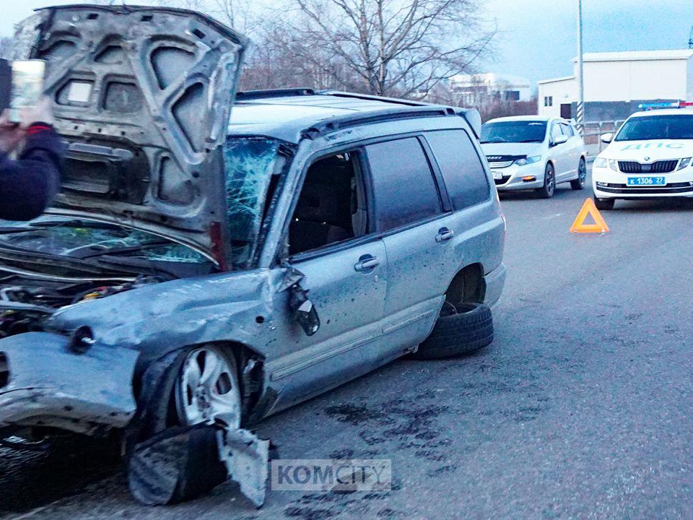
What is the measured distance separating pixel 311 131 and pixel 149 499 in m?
2.19

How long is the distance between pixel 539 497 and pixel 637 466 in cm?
65

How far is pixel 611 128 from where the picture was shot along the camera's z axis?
155ft

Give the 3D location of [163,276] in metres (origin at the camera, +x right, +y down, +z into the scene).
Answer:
(-0.85, 0.08, 4.44)

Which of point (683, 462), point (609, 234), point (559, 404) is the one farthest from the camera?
point (609, 234)

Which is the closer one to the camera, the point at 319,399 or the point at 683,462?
the point at 683,462

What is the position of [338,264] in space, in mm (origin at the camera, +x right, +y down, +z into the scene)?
(-41, 25, 5141)

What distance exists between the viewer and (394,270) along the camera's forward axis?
557cm

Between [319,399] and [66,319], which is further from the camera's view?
[319,399]

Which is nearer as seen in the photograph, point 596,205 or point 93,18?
point 93,18

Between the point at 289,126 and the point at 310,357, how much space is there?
4.12 ft

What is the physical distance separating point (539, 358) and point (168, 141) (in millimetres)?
3379

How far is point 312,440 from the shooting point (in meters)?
4.88

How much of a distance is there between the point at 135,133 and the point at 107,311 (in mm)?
982

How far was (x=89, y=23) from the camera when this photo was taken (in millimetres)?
4704

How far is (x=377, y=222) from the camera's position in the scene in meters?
5.58

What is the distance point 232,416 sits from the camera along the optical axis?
439 centimetres

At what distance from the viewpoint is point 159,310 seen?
4.05 meters

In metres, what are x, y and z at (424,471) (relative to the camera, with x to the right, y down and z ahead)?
(0.36, 0.99, 4.49)

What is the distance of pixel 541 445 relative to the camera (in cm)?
485

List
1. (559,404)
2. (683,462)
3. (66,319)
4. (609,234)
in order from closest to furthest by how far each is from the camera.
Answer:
(66,319) < (683,462) < (559,404) < (609,234)

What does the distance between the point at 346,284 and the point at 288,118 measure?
3.27 ft

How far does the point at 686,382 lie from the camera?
5.99 metres
